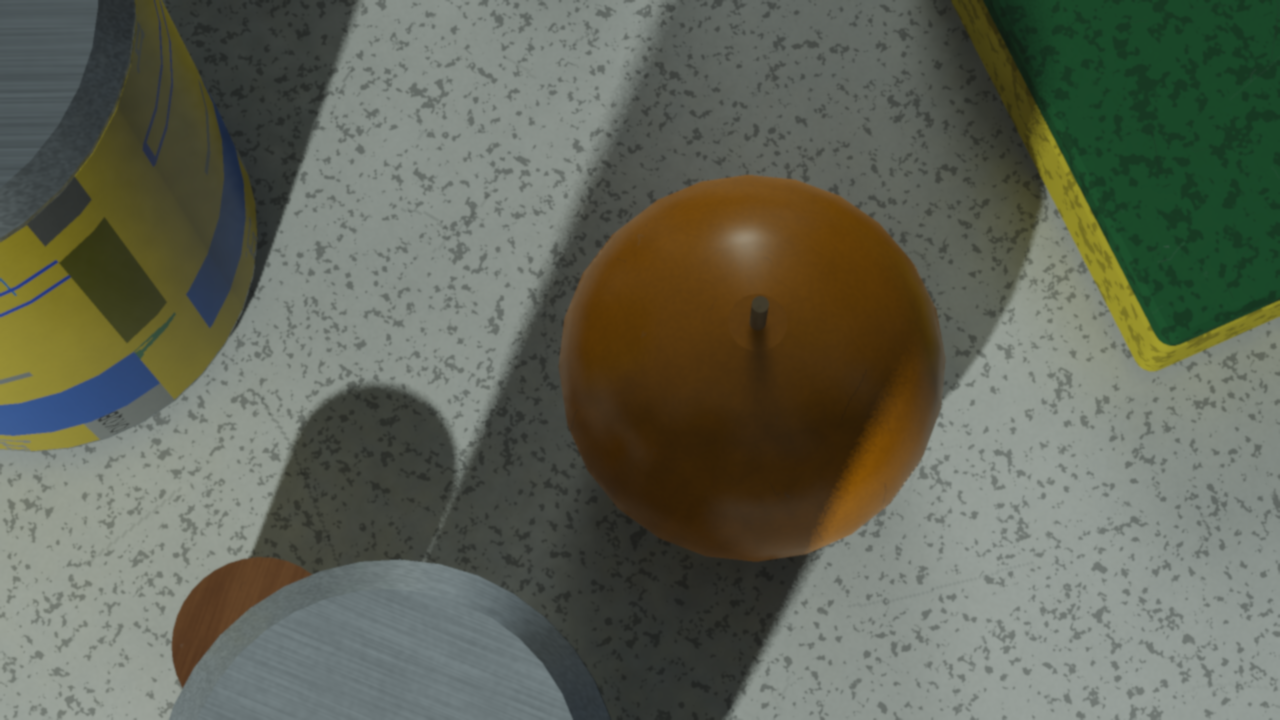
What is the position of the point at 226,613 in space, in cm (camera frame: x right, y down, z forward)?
(-6.4, 3.9, 38.0)

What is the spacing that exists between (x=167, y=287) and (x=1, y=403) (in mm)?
32

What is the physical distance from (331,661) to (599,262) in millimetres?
122

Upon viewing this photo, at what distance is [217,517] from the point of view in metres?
0.418

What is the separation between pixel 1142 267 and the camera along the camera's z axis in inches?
15.83

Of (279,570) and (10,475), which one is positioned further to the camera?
(10,475)

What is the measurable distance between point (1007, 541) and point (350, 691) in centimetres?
16.8

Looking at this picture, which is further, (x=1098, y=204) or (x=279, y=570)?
(x=1098, y=204)

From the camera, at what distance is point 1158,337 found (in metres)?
0.404

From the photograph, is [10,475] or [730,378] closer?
[730,378]

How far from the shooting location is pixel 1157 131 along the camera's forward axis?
0.408m

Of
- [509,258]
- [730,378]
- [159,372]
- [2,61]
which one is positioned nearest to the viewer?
[2,61]

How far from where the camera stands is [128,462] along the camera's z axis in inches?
16.57

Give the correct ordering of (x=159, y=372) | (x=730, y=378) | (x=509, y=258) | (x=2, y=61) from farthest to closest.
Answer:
1. (x=509, y=258)
2. (x=159, y=372)
3. (x=730, y=378)
4. (x=2, y=61)

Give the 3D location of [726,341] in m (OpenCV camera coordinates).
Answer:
(0.013, -0.003, 0.367)

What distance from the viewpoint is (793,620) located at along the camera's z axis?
41.3cm

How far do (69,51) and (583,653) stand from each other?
0.469 feet

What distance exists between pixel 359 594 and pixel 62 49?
0.091 metres

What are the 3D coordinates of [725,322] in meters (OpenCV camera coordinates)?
(0.013, -0.006, 0.367)

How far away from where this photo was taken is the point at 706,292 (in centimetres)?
36.9

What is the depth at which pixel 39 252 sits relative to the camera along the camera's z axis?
0.331 m

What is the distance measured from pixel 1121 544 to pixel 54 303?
18.2cm

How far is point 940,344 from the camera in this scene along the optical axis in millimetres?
387
